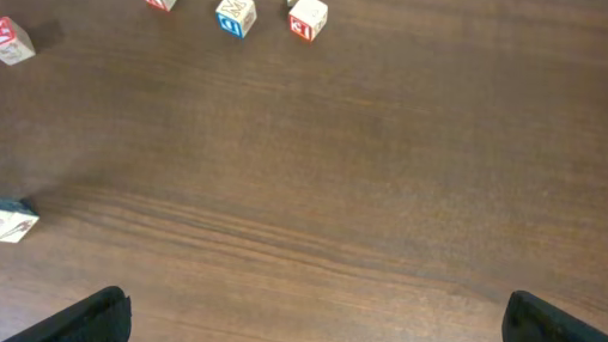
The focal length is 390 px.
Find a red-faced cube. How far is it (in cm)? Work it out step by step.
Location: (309, 14)
Endpoints: (297, 33), (318, 2)
Apparent size = sqrt((318 - 297)^2 + (33 - 2)^2) = 37 px
Real size ≈ 4.0 cm
Depth = focal length * real size / apparent size = 390 * 4.0 / 37 = 42.2 cm
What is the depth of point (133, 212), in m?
0.378
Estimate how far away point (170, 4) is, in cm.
43.5
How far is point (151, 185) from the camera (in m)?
0.386
